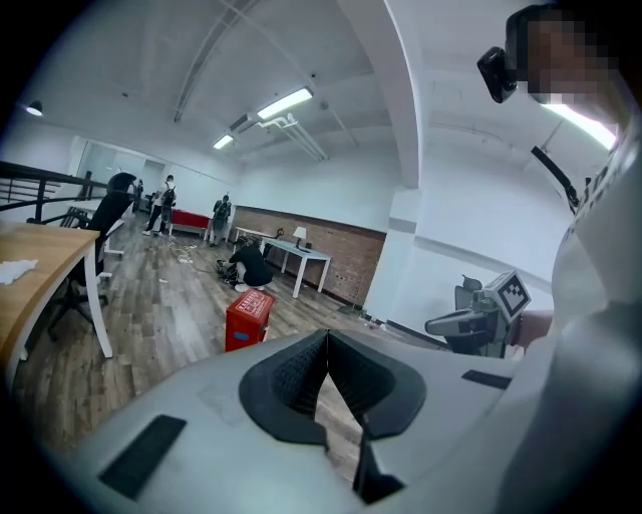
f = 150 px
Based on this photo, what's the distance between the red box @ (249, 319) and point (185, 233)?
Around 572 centimetres, point to point.

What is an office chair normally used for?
Sitting at a desk.

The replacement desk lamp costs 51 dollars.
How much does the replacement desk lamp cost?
The replacement desk lamp costs 51 dollars.

Point (341, 186) is how far from point (430, 212)?
About 169 centimetres, straight-line.

Compare point (185, 233) with point (341, 186): which one is closer to the camera?
point (341, 186)

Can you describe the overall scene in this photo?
A wide-angle view shows a large indoor room with a wood-look floor, white walls and a strip of brick along the far wall. There are desks, an office chair and several people, one of them crouching near the floor. A gripper with black jaws fills the foreground, and someone beside the camera is holding a device with a black-and-white square marker.

Is the red box @ (249, 319) less than 34 centimetres out from the lens?
Nope

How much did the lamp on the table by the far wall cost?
The photo doesn't show what the lamp cost, so I can't tell.

